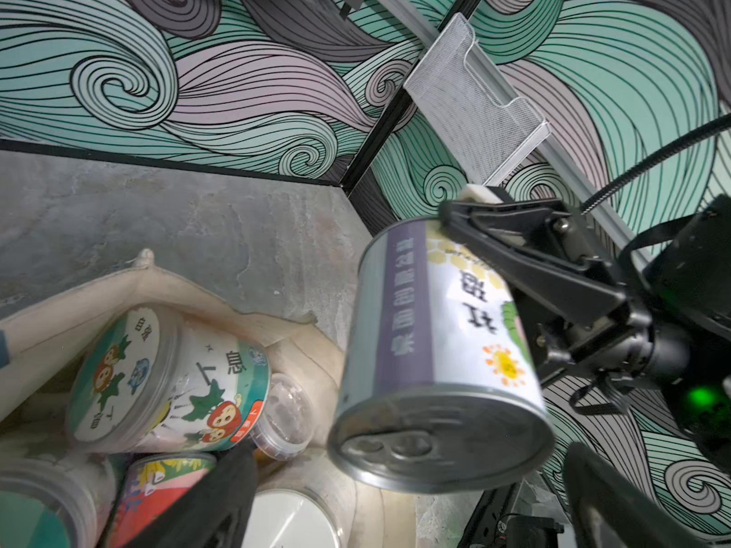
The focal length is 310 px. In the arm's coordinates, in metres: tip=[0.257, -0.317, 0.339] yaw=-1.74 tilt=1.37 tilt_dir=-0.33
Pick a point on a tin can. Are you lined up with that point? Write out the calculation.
Tin can: pixel (465, 366)
Spot straight below the gripper: below the picture
Offset right in the picture ≈ -0.001 m
Offset up in the picture ≈ 0.014 m
Picture right, in the arm's axes = (cos(yaw), sin(yaw)) = (cos(-1.74), sin(-1.74)) = (-0.168, -0.986)
Picture up, in the arm's axes = (-sin(yaw), cos(yaw)) = (0.986, -0.168)
Move = offset right × picture right + offset up × picture up = -0.001 × (-0.168, -0.986) + 0.014 × (0.986, -0.168) = (0.014, -0.001) m
Target = tip + move = (0.257, -0.317) + (0.014, -0.001) = (0.271, -0.318) m
Distance to move = √(0.014² + (-0.001)²) = 0.014 m
Lined up (within 0.02 m)? 0.014 < 0.02, so yes
